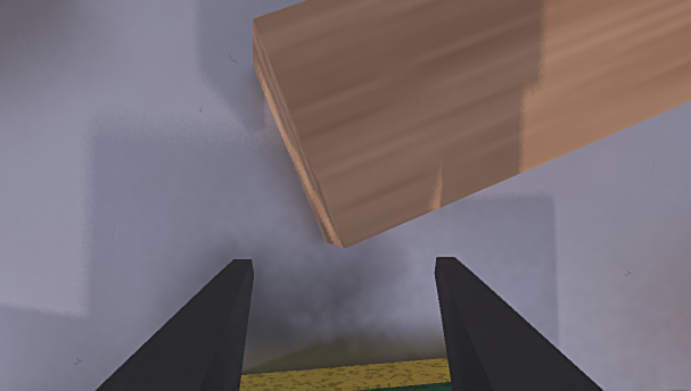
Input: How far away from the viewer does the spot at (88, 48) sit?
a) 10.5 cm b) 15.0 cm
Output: b)
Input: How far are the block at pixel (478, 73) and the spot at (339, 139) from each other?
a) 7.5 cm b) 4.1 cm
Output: b)
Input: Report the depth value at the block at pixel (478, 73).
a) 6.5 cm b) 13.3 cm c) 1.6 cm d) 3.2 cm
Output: b)
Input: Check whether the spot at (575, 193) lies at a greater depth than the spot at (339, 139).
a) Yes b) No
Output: a)
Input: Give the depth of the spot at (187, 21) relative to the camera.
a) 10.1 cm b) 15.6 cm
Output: b)
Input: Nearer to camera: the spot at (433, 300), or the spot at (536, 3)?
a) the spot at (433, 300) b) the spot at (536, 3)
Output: b)
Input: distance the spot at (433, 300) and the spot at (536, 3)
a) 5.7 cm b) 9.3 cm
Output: b)
